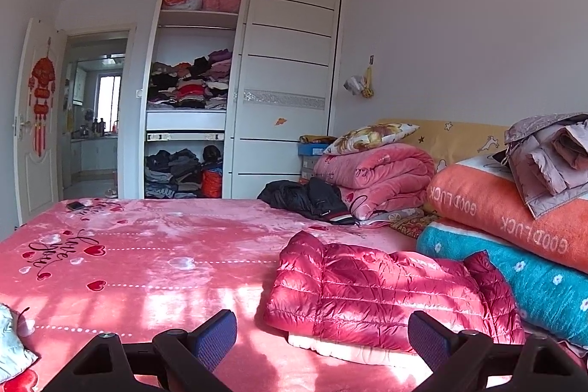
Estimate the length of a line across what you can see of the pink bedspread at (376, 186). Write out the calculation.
True span: about 28.4 cm
Endpoints: (370, 149), (381, 210)
Span in pixels = sqrt((381 - 370)^2 + (210 - 149)^2) = 62 px
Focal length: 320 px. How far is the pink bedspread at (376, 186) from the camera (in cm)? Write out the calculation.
Depth = focal length * true span / span in pixels = 320 * 28.4 / 62 = 146.6 cm
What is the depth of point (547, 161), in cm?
56.1
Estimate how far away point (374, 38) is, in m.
2.164
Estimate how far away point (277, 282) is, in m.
0.553
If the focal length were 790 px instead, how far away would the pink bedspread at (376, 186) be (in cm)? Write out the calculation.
Depth = focal length * true span / span in pixels = 790 * 28.4 / 62 = 361.9 cm
